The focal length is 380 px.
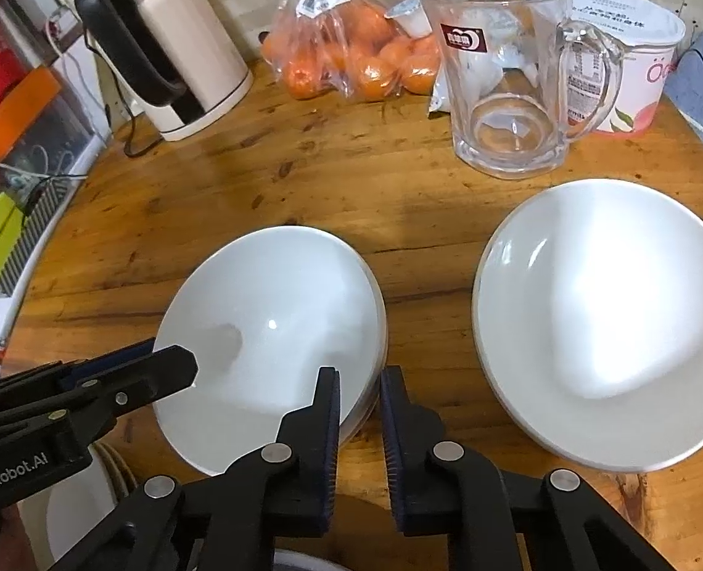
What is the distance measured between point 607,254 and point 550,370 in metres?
0.054

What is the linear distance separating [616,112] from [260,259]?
9.54 inches

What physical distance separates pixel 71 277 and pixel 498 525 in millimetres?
460

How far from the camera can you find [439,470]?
0.073 metres

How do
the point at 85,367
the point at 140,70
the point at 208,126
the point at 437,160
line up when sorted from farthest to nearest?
the point at 208,126, the point at 140,70, the point at 437,160, the point at 85,367

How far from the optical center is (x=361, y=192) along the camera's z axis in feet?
0.832

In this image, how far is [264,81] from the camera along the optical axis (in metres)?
0.417

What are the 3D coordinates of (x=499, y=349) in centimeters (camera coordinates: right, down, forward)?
(4.8, 2.1, 11.5)

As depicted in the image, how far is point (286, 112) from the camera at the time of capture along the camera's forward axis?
35.0 cm

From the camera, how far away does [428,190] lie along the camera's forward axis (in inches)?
9.26

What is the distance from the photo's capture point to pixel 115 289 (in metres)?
0.302

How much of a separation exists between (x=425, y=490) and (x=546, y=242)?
0.104m

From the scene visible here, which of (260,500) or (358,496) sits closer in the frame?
(260,500)

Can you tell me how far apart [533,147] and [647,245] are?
0.103 meters

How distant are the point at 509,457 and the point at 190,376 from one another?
0.144 metres

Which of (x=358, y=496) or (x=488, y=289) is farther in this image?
(x=358, y=496)

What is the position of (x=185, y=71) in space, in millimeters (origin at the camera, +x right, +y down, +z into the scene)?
(-183, -235, 341)

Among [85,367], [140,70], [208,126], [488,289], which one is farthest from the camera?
[208,126]

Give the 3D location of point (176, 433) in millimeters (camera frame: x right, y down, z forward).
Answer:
(-76, 65, 144)

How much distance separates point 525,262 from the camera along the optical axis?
130mm

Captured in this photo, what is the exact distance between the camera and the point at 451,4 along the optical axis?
0.136 m

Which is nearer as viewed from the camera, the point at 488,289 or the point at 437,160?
the point at 488,289

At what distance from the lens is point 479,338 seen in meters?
0.116
